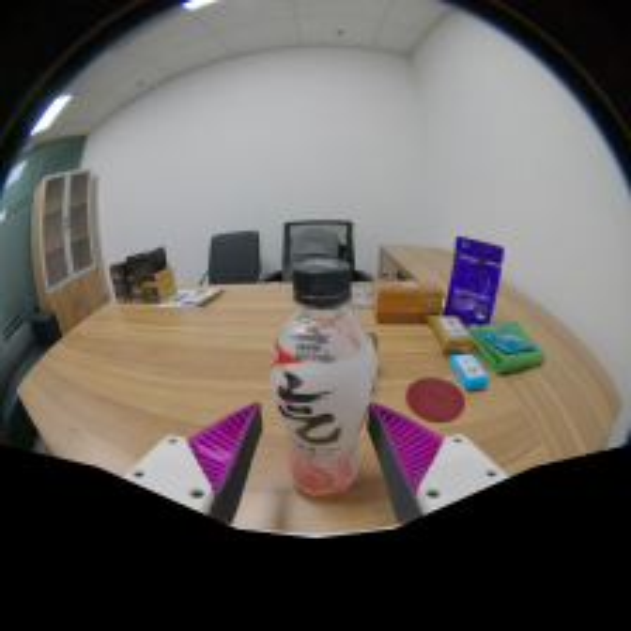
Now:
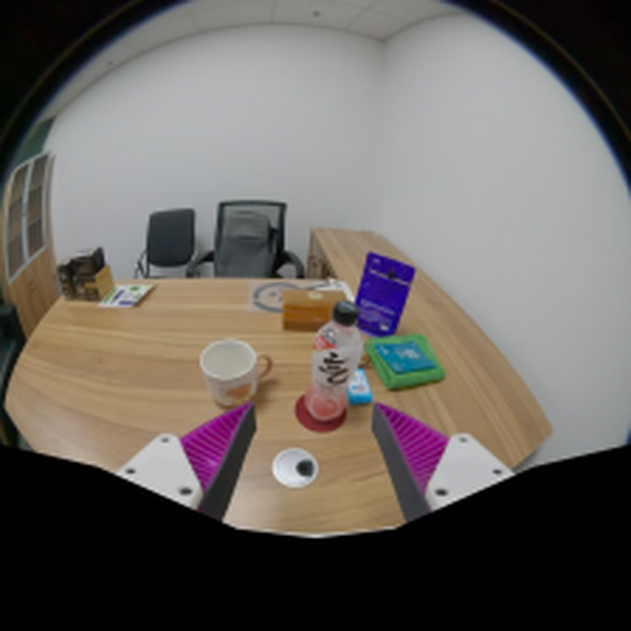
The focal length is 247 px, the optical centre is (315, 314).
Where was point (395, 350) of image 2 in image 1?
[497, 335]
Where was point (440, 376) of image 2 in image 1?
[541, 359]
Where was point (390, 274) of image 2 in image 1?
[480, 257]
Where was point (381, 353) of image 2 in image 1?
[485, 338]
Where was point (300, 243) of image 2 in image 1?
[368, 264]
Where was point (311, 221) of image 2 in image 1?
[377, 241]
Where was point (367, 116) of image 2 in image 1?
[415, 133]
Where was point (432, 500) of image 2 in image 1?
on the gripper
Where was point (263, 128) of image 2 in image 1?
[319, 150]
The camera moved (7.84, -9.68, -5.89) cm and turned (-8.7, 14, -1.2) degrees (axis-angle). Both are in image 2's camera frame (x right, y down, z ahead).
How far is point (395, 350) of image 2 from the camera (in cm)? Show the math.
Match in image 1: (497, 335)
Lens distortion: too large to triangulate
Estimated depth ≈ 52.2 cm
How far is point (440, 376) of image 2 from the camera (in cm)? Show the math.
Match in image 1: (541, 359)
Lens distortion: too large to triangulate
Estimated depth ≈ 48.3 cm
